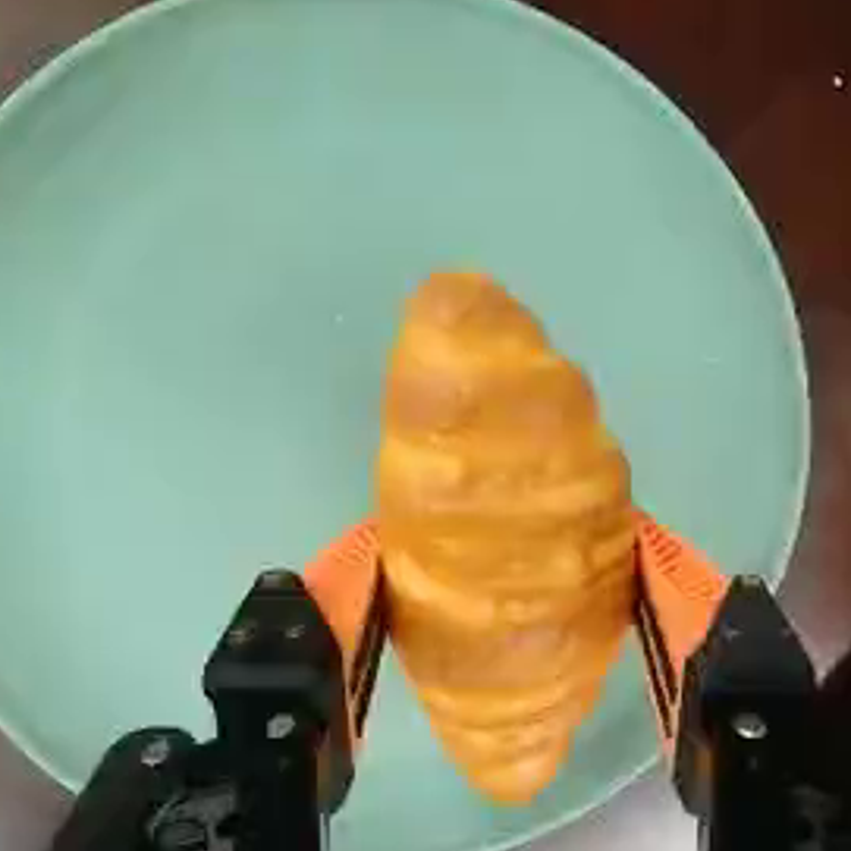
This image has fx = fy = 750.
Question: For the croissant @ (504,510), is its width over 3.8 centimetres?
a) Yes
b) No
Answer: a

Question: Please report the distance between the lens and the teal plate @ (155,274).
a) 28.6 centimetres
b) 20.3 centimetres
Answer: b

Question: Can you tell how far the croissant @ (504,510) is from the camera?
a) 7.7 centimetres
b) 15.2 centimetres
c) 10.8 centimetres
Answer: b

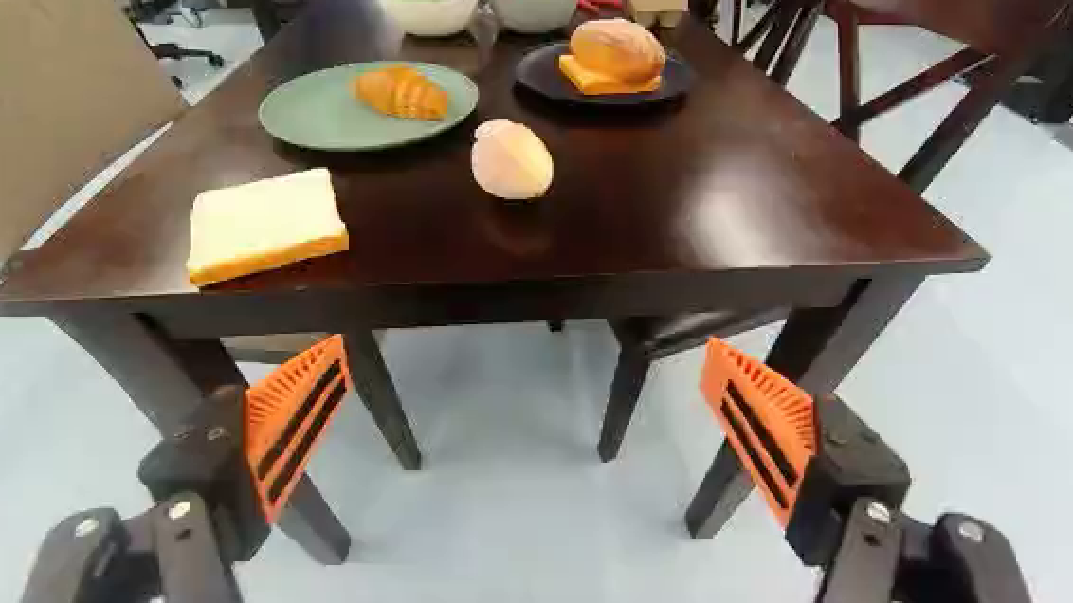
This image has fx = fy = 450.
Question: Please report the distance between the lens and the white bread slice @ (262,224).
a) 35.5 centimetres
b) 123.8 centimetres
c) 81.6 centimetres
d) 53.8 centimetres
Answer: a

Question: Can you tell how far the green plate @ (315,110) is from the camera?
a) 54.6 centimetres
b) 26.7 centimetres
Answer: a

